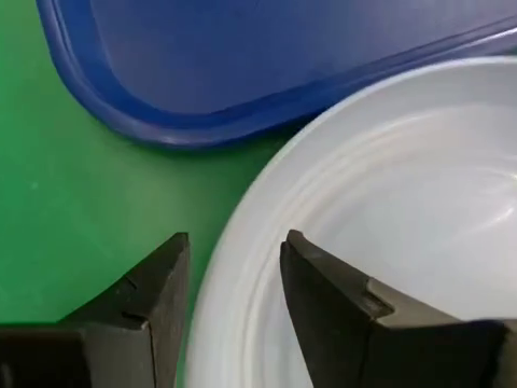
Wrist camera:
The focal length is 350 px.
**Would you say the plate at (405,216) is left or right of the gripper?
(a) right
(b) left**
(a) right

**The plate at (405,216) — how far ahead of the fingertips along the approach axis?
(a) 0.047 m
(b) 0.013 m
(c) 0.091 m
(d) 0.024 m**
(a) 0.047 m

